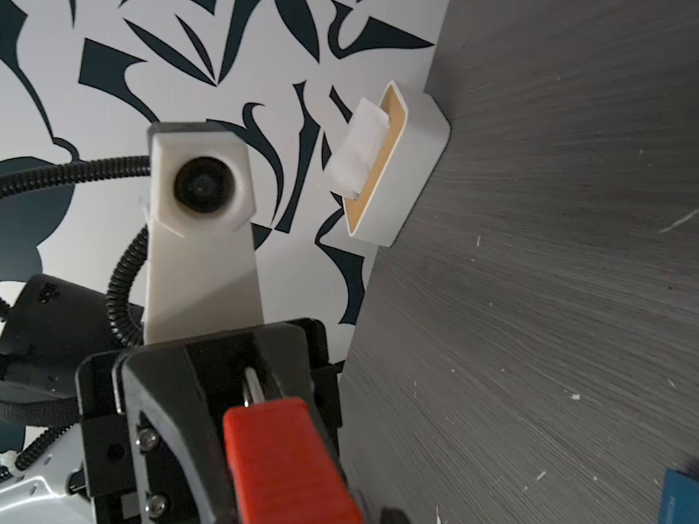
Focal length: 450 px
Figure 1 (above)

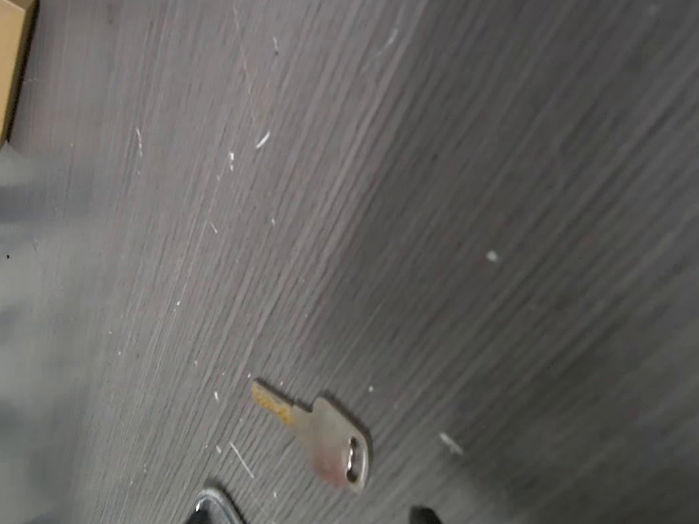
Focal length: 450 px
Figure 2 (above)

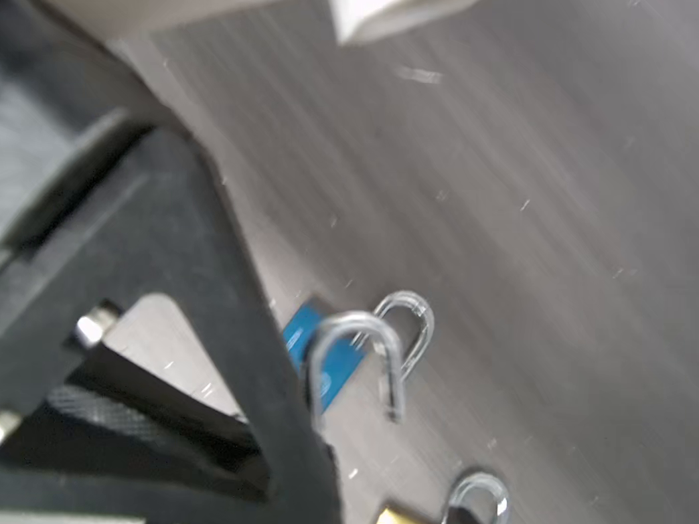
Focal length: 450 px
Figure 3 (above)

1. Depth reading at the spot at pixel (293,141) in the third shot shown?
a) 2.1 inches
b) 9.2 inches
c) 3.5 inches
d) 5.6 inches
b)
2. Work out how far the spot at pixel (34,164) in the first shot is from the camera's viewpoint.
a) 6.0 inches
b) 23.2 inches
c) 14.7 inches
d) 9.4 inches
b)
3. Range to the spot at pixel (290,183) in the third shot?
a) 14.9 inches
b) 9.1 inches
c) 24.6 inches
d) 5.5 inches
b)
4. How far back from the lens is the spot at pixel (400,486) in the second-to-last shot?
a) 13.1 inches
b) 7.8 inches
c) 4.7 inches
c)
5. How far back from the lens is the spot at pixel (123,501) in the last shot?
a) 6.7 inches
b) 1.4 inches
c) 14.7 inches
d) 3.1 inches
d)
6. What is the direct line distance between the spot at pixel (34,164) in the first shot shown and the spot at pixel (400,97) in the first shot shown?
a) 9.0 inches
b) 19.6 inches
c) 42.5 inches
b)
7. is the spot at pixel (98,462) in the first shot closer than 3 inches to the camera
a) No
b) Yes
a)
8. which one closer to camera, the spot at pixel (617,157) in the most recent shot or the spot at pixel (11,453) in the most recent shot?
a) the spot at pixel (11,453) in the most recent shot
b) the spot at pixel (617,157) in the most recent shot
a)
